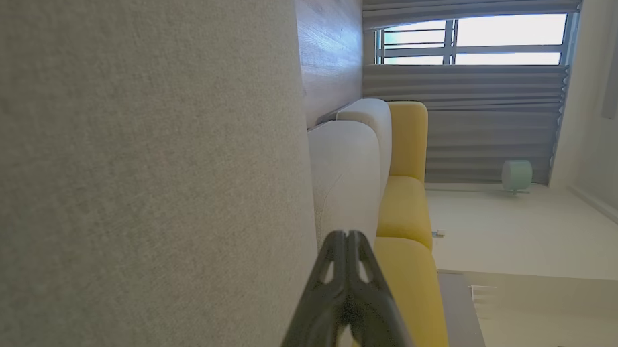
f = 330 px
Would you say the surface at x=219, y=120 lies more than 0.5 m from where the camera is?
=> no
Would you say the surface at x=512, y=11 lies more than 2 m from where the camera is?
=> yes
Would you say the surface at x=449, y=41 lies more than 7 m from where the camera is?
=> no
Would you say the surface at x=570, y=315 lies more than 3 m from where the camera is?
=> no
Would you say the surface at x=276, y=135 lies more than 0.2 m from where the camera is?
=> yes
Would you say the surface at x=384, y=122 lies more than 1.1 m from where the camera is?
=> yes
